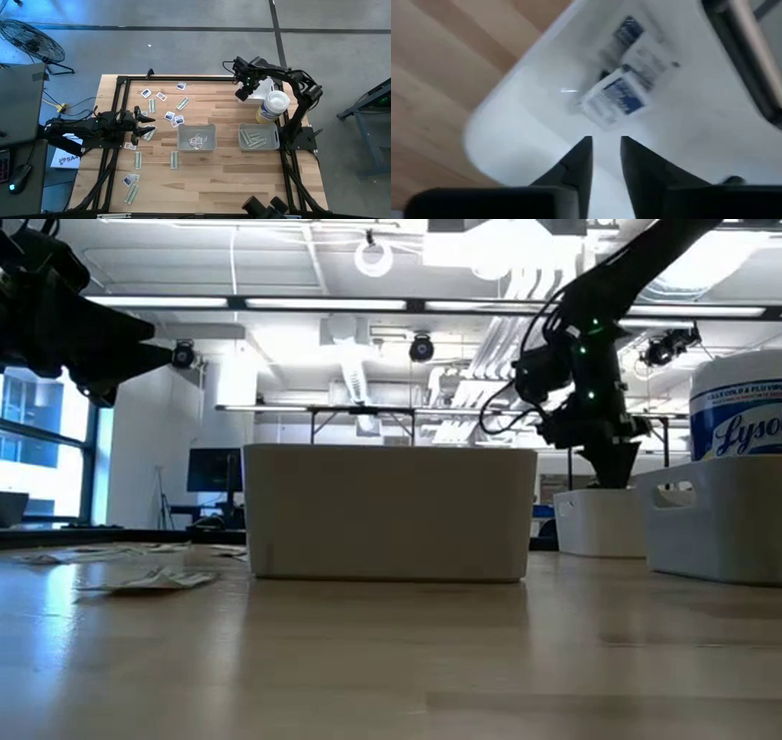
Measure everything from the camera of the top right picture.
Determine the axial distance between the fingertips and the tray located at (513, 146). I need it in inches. Roughly 2.6 inches
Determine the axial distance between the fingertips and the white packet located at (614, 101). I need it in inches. Roughly 2.6 inches
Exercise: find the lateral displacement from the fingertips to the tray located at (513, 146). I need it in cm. 8.3 centimetres to the left
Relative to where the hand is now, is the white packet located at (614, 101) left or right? Right
